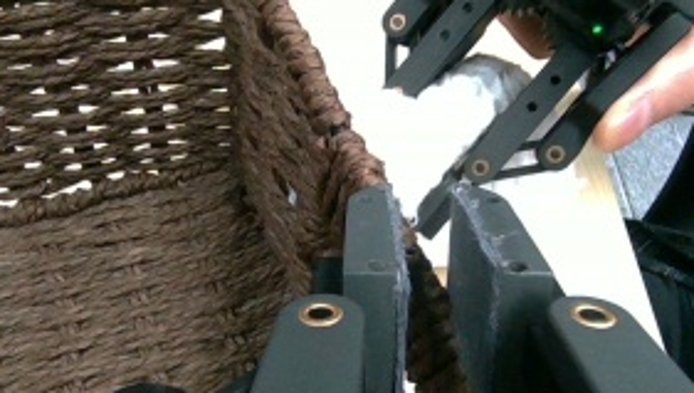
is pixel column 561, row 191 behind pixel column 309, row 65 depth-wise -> yes
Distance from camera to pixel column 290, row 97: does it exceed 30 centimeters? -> no
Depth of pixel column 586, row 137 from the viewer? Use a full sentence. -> The estimated depth of pixel column 586, row 137 from the camera is 14.9 centimeters.
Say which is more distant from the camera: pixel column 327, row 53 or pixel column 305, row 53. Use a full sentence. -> Seen from the camera, of pixel column 327, row 53 and pixel column 305, row 53 the further one is pixel column 327, row 53.
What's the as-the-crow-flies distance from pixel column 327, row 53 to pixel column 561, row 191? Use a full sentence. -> Between pixel column 327, row 53 and pixel column 561, row 191, the distance is 15.1 centimeters.
